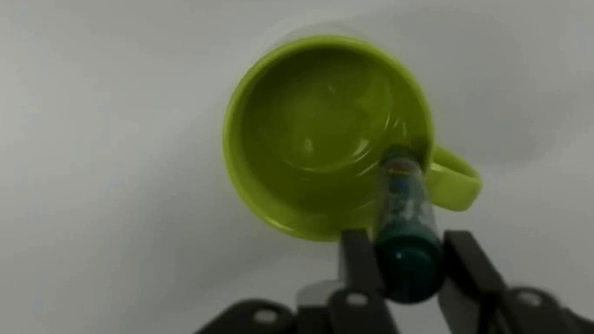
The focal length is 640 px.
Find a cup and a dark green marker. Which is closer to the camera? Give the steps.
Cup: pixel (328, 101), depth: about 31.3 cm
Dark green marker: pixel (405, 238), depth: about 16.3 cm
Depths: 16.3 < 31.3
Closer: dark green marker
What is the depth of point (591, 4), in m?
0.323
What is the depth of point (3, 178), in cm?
35.7
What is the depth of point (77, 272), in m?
0.377
